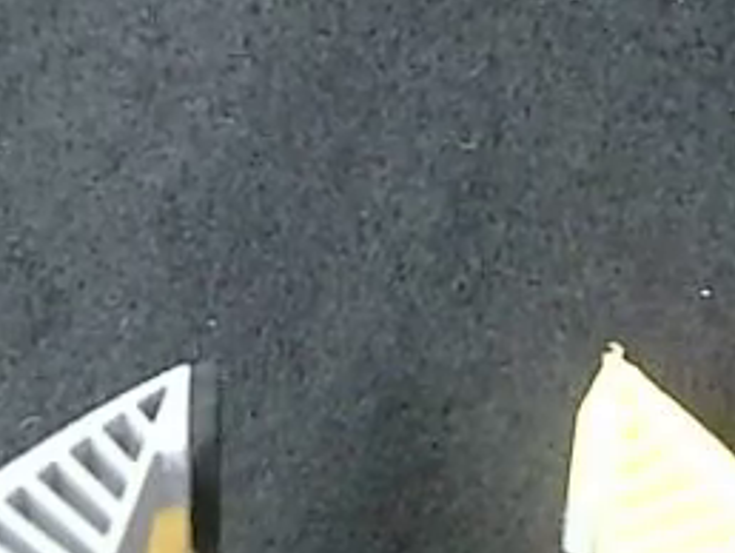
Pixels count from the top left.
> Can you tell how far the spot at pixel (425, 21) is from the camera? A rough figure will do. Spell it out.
Seventeen centimetres.
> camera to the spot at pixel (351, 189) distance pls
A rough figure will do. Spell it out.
Sixteen centimetres.
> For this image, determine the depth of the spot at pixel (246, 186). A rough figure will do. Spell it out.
Sixteen centimetres.
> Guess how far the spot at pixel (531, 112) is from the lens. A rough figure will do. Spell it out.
Sixteen centimetres.
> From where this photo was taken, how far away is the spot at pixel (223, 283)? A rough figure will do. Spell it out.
Sixteen centimetres.
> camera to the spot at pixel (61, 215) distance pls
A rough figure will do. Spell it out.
Sixteen centimetres.
